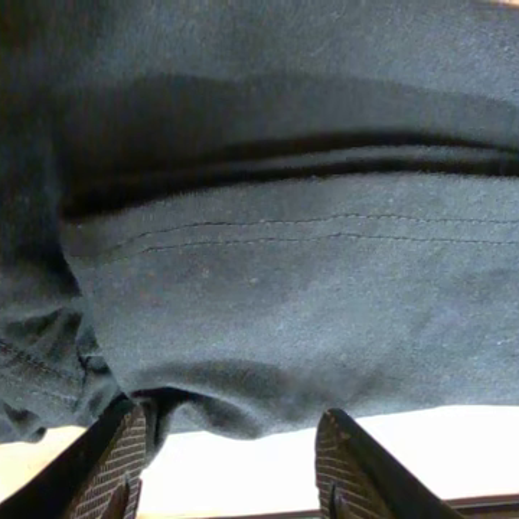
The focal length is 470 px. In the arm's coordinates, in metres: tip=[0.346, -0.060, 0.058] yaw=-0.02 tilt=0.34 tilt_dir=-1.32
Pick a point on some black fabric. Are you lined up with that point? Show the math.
Black fabric: at (255, 214)
Spot straight below the gripper: (216, 283)
Error right in the image ≈ 0.010 m
Error up in the image ≈ 0.018 m
Image right, in the arm's axes = (cos(yaw), sin(yaw)) = (cos(-0.02), sin(-0.02)) = (1.000, -0.020)
Image up, in the arm's axes = (-sin(yaw), cos(yaw)) = (0.020, 1.000)
Move = error right × image right + error up × image up = 0.010 × (1.000, -0.020) + 0.018 × (0.020, 1.000) = (0.010, 0.018) m
Target = tip + move = (0.346, -0.060) + (0.010, 0.018) = (0.356, -0.042) m
Distance to move = √(0.010² + 0.018²) = 0.021 m
Lined up (within 0.02 m)? 0.021 ≥ 0.02, so no
